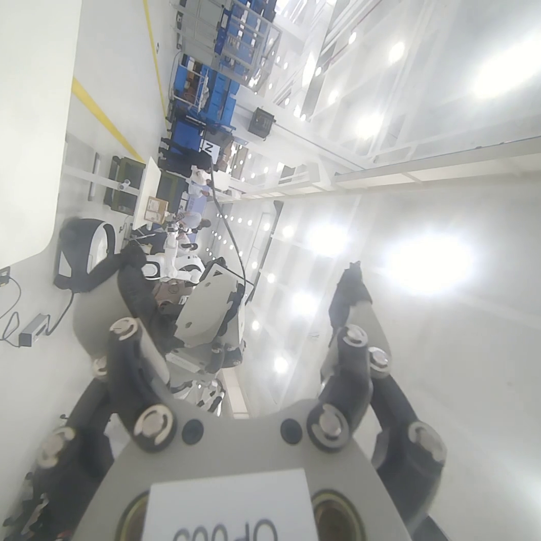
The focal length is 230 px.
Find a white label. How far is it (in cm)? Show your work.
Position in the image: (268, 506)
Edges: (147, 505), (311, 505)
Size in pixels = 311 - 147 = 164 px
True size ≈ 3.3 cm
Depth = focal length × true size / size in pixels = 230 × 3.3 / 164 = 4.6 cm
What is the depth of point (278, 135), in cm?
541.3
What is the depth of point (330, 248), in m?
5.376
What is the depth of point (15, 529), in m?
2.424
